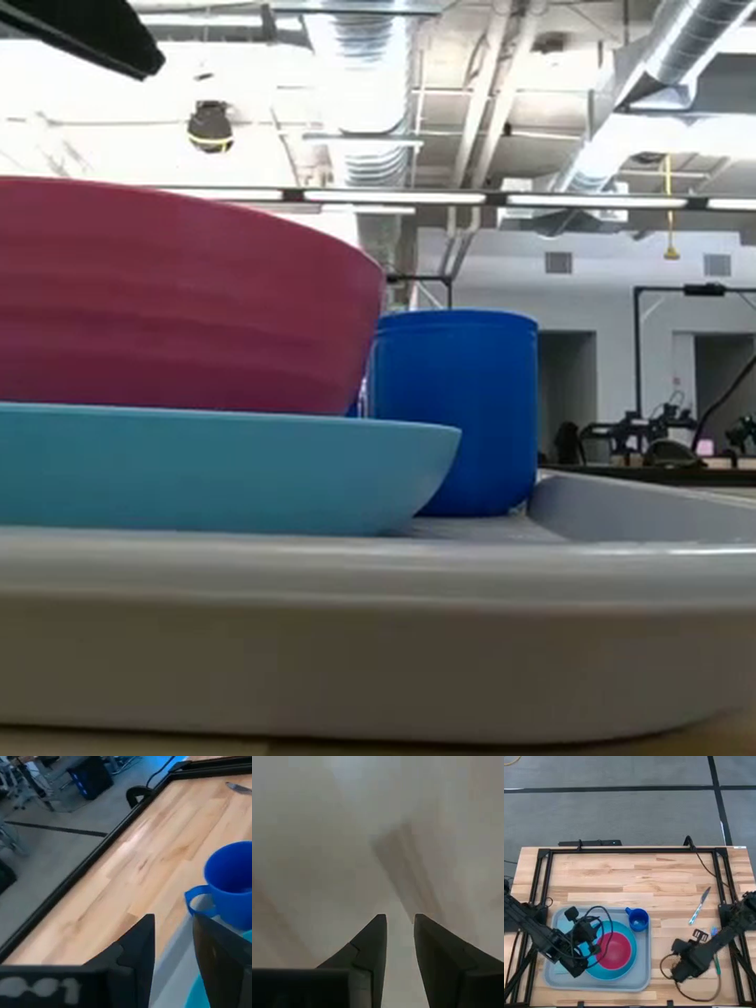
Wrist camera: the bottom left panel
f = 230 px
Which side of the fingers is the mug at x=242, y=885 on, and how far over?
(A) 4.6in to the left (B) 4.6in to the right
(B) 4.6in to the right
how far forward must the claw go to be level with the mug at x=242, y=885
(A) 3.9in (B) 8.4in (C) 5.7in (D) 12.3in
(B) 8.4in
